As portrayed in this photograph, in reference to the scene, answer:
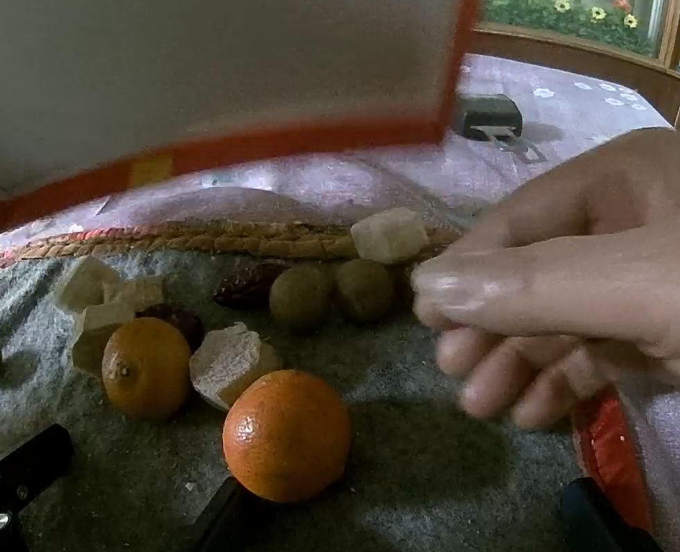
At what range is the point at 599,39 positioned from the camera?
95.6cm

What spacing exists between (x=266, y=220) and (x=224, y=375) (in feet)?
0.348

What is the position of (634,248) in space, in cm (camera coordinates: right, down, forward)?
(5.1, -0.8, 6.3)

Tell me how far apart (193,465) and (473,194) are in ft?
0.632

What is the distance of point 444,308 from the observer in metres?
0.091

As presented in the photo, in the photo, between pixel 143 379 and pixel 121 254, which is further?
pixel 121 254

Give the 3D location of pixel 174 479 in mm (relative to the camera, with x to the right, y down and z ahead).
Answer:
(-55, 61, 117)

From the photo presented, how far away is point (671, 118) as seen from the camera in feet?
3.132

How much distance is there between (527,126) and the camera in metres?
0.314

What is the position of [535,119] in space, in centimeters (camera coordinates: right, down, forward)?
(16.0, -14.5, 32.6)

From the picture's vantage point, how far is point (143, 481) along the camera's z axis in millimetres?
117

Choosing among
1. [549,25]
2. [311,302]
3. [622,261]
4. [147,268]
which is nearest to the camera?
[622,261]

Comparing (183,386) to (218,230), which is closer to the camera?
(183,386)

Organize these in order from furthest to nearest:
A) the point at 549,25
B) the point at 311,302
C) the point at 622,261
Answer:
the point at 549,25
the point at 311,302
the point at 622,261

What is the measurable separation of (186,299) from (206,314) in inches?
0.63

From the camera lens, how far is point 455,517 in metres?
0.097

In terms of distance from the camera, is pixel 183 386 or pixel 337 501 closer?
pixel 337 501

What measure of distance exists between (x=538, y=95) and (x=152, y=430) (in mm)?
441

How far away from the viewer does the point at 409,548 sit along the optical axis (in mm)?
93

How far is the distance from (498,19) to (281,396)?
4.243ft

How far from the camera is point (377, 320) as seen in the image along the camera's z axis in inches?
5.94

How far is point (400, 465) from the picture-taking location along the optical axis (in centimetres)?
11.2

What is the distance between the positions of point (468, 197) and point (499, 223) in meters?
0.125
